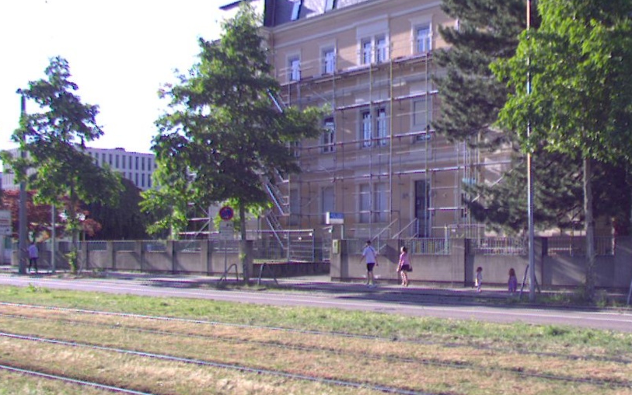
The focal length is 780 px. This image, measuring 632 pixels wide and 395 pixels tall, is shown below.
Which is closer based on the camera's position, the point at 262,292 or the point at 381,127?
the point at 262,292

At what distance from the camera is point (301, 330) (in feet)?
43.1

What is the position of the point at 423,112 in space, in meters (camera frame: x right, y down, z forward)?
(5.93, -4.52, 42.44)

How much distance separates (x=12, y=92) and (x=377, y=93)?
19.0 meters

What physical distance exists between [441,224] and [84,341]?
31077 millimetres

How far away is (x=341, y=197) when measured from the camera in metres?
47.0

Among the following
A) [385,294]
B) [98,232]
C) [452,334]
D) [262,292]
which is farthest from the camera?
[98,232]

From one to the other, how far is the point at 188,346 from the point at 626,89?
12.2 m

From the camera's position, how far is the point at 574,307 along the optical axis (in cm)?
1962

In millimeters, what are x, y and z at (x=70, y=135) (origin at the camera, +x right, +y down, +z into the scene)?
(-13155, -3201, 44883)

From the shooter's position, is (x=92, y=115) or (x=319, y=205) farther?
(x=319, y=205)

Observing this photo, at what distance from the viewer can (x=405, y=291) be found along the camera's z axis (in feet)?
94.0

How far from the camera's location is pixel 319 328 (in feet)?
43.7

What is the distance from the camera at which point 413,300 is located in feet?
82.7

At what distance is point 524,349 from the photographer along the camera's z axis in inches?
400

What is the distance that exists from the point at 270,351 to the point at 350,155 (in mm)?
36906

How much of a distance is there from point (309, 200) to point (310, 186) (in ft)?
2.85

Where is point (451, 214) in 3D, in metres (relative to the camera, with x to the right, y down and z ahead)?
(7.16, 0.87, 40.40)

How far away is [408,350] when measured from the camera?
9853 mm

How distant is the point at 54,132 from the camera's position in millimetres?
44270

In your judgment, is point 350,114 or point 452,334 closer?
point 452,334

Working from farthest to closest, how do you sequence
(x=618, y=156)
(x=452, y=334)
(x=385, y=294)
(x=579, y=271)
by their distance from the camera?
(x=385, y=294), (x=579, y=271), (x=618, y=156), (x=452, y=334)

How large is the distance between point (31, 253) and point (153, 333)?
41.5 meters
